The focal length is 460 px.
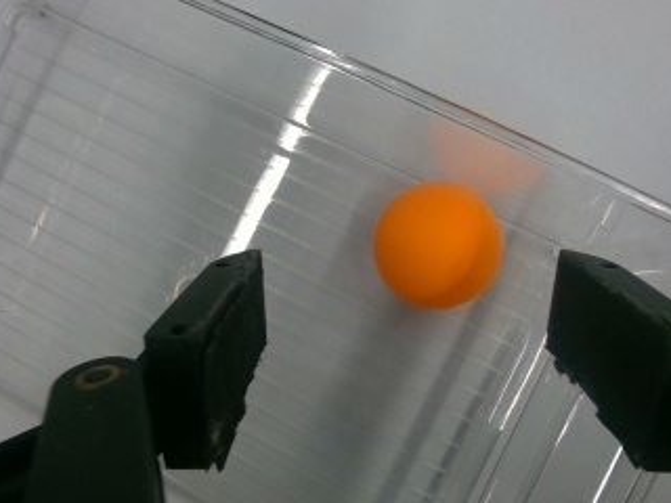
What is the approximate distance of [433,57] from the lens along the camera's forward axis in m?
0.173

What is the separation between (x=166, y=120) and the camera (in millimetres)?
190

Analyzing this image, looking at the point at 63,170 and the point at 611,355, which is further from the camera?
the point at 63,170

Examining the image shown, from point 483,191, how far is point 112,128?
0.153m

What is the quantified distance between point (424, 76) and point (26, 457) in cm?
16.4

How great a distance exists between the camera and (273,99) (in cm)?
18.3

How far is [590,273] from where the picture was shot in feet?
0.279

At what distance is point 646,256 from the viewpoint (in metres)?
0.158

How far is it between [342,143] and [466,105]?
0.049 m

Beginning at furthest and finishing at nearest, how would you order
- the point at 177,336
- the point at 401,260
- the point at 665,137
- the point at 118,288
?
the point at 118,288, the point at 665,137, the point at 401,260, the point at 177,336

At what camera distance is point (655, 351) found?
68 millimetres

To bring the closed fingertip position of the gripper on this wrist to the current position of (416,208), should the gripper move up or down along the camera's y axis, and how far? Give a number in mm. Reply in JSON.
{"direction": "up", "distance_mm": 20}

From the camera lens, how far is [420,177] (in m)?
0.173

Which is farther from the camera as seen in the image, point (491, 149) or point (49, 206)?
point (49, 206)

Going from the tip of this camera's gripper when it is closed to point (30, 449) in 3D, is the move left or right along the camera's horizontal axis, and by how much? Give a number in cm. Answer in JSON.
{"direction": "left", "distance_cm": 5.8}

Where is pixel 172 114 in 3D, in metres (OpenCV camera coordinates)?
(-0.066, -0.056, 0.190)

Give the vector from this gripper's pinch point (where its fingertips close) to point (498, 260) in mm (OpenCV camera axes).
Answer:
(32, -5, 23)

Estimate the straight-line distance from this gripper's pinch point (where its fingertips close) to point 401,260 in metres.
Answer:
0.021

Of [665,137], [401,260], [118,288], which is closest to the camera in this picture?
[401,260]

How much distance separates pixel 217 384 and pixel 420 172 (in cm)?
12.3

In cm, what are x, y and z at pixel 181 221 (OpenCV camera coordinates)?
(-6.2, -1.2, 18.8)

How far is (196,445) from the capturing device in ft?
0.234

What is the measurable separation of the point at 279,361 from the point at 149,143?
0.103m

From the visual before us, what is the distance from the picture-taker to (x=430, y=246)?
0.129m

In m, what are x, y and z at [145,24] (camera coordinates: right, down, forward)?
(-0.078, -0.094, 0.194)

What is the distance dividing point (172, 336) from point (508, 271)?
0.433ft
